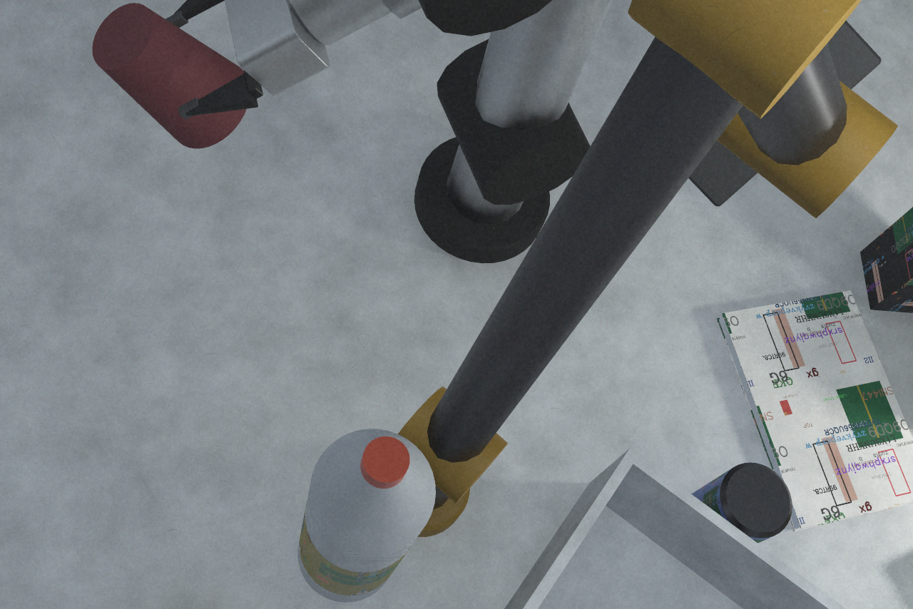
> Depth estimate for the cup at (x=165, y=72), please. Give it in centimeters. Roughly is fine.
Roughly 67 centimeters.
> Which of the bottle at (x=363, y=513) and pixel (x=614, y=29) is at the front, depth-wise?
The bottle at (x=363, y=513) sits closer.
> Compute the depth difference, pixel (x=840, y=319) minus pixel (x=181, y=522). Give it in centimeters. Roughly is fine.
Pixel (x=840, y=319) is 19 centimeters farther back.
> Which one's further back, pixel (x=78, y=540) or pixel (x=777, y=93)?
That's pixel (x=78, y=540).
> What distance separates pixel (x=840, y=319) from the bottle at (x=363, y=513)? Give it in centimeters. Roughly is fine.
Close to 65 centimeters.
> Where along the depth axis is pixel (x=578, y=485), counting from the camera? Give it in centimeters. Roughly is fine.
About 100 centimeters.
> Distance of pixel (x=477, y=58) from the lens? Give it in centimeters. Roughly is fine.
It's 93 centimeters away.
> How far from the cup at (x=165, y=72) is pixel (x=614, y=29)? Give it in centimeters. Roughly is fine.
Around 70 centimeters, point to point.
